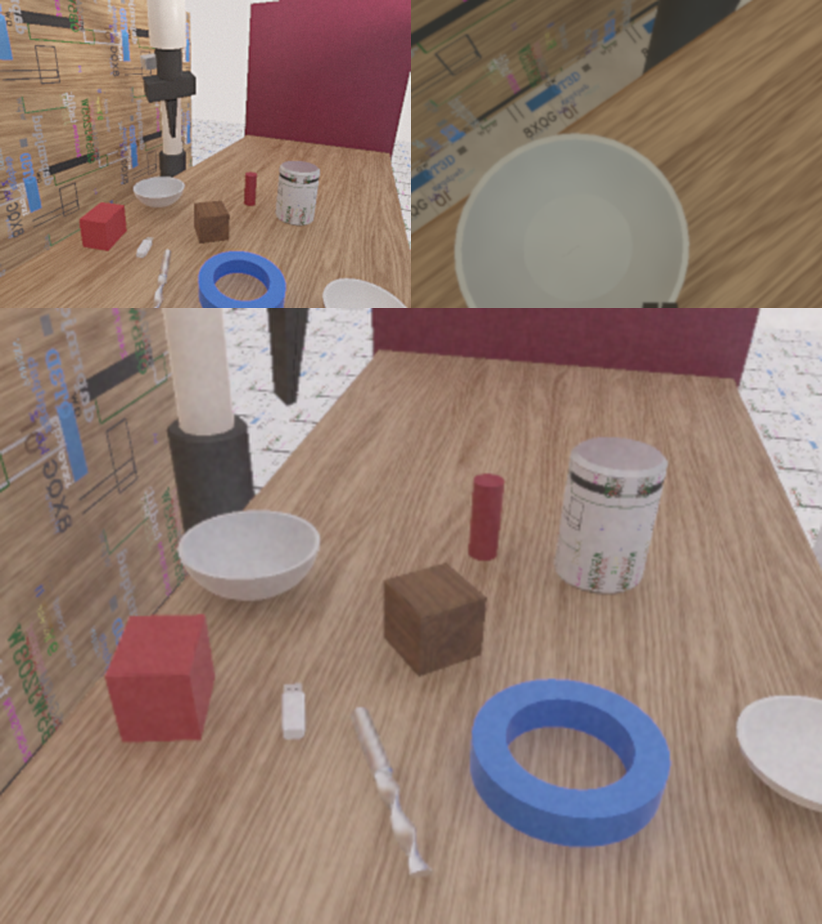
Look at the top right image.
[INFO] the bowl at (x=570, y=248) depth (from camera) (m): 0.28
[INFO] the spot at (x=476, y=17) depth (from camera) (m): 0.73
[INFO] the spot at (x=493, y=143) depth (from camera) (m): 1.08
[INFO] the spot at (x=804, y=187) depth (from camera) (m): 0.29
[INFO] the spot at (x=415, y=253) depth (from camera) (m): 0.28
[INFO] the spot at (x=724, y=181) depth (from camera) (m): 0.29
